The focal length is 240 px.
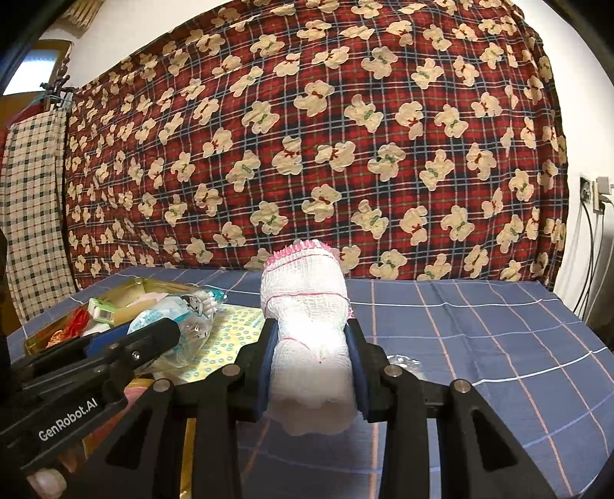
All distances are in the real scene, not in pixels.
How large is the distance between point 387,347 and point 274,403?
21.3cm

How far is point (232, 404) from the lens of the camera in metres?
0.064

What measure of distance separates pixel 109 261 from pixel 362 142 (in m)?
0.901

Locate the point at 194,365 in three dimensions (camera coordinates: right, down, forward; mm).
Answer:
(-95, 83, 164)

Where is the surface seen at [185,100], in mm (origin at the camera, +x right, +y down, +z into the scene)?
(-298, -393, 405)

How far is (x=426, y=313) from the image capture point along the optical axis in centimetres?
33.0

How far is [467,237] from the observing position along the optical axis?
404 millimetres

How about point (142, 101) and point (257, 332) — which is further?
point (142, 101)

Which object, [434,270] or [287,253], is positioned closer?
[287,253]

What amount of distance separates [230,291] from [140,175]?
0.413 m

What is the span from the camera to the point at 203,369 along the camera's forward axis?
0.531 ft

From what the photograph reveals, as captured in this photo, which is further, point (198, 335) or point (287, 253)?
point (198, 335)

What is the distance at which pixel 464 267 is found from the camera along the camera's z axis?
42.5 centimetres

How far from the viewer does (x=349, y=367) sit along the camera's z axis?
0.291 feet

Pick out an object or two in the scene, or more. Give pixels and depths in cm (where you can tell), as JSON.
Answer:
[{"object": "yellow patterned sheet", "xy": [226, 338], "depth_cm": 20.2}, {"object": "small clear wrapper", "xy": [403, 363]}, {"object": "rolled white gauze cloth", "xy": [307, 315], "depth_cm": 11.3}, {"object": "blue checked tablecloth", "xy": [480, 346], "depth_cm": 23.5}, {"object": "red bear-print blanket", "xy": [326, 134], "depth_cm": 38.8}, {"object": "wall socket", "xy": [594, 192]}]

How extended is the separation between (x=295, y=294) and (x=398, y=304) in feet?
0.966

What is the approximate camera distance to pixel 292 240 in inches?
18.71

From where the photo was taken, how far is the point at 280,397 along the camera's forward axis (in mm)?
83
